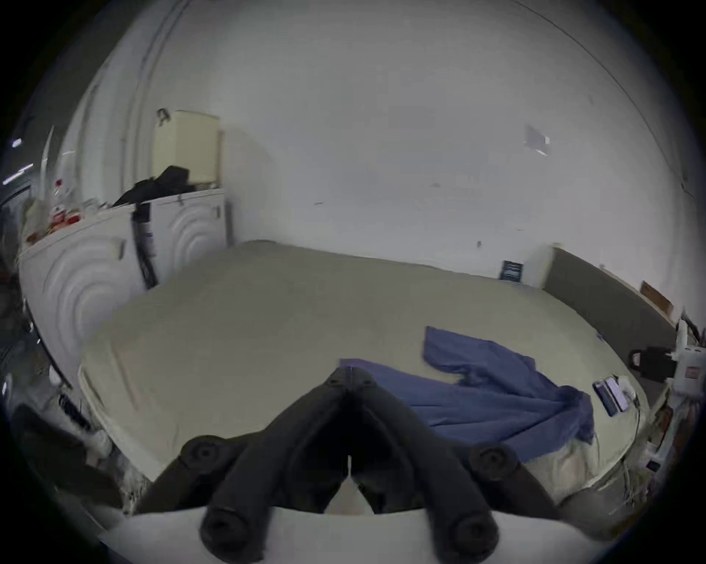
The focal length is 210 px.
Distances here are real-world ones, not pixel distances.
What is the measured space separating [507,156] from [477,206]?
1.302 feet

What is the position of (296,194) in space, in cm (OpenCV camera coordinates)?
(-33.3, -52.3, 113.3)

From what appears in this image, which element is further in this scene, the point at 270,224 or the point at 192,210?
the point at 270,224

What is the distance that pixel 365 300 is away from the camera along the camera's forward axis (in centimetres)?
69.7

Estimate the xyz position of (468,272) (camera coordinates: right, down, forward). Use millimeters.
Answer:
(728, -68, 1193)

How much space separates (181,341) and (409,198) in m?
1.172

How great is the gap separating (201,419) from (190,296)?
0.460 m

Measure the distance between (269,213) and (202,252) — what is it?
47.9cm

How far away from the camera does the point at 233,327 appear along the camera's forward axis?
47.6 cm

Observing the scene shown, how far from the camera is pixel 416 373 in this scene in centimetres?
42.5

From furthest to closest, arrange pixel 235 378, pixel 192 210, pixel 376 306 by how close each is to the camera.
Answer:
pixel 192 210 > pixel 376 306 > pixel 235 378

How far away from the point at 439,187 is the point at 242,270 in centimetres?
107.7

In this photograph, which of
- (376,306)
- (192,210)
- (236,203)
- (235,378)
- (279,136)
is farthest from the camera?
(236,203)

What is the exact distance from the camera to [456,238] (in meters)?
1.120

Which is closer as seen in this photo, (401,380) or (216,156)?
(401,380)

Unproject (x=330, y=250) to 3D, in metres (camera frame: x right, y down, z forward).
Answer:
(-0.142, -0.196, 1.250)

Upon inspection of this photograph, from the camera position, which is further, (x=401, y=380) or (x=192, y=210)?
(x=192, y=210)

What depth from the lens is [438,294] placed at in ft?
2.660

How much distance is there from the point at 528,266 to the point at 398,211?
989mm

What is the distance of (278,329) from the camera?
1.650 feet

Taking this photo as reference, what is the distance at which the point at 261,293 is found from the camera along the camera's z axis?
2.119 feet

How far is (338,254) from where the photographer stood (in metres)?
1.146

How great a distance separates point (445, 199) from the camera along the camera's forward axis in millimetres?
1038
